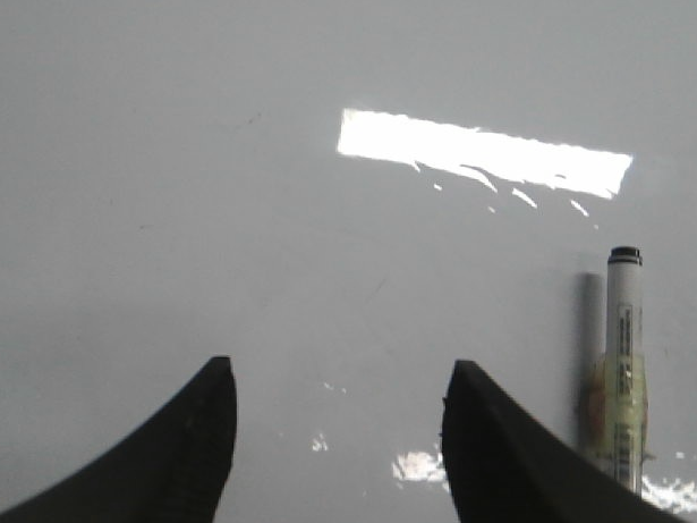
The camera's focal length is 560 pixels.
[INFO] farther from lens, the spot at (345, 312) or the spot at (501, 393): The spot at (345, 312)
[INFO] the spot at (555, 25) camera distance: 30.9 centimeters
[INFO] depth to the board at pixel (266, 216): 25.9 centimeters
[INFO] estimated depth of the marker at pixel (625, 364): 25.7 centimeters
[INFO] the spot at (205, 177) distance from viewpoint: 25.8 centimeters
